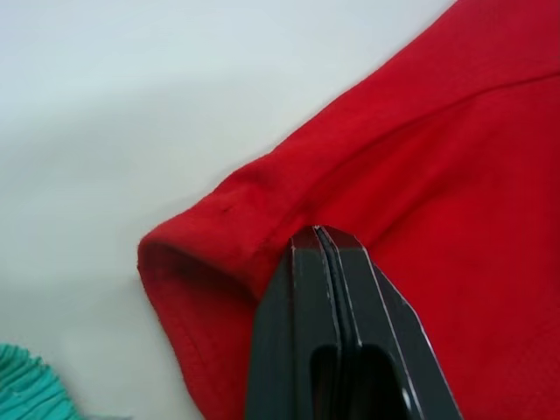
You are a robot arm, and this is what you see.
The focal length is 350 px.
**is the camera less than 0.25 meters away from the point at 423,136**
yes

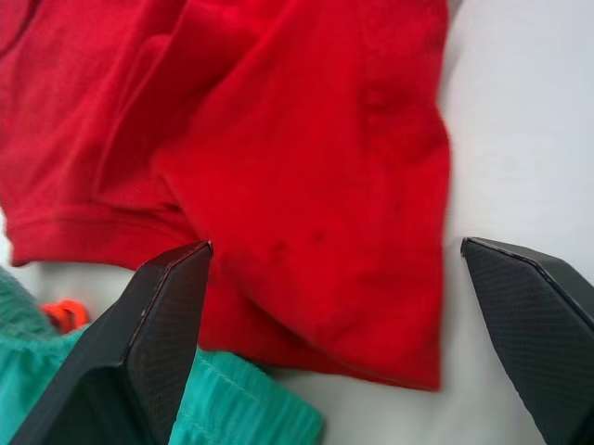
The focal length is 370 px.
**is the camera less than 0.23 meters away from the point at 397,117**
yes

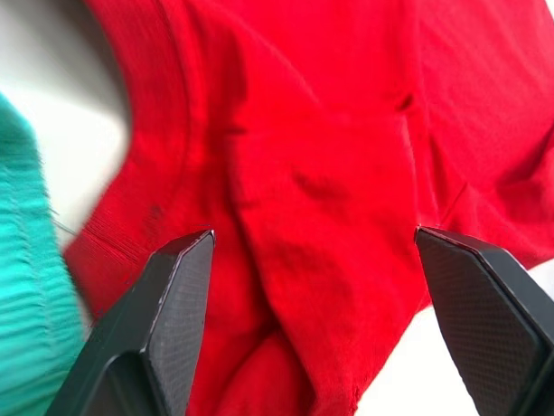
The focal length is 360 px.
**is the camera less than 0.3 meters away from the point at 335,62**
yes

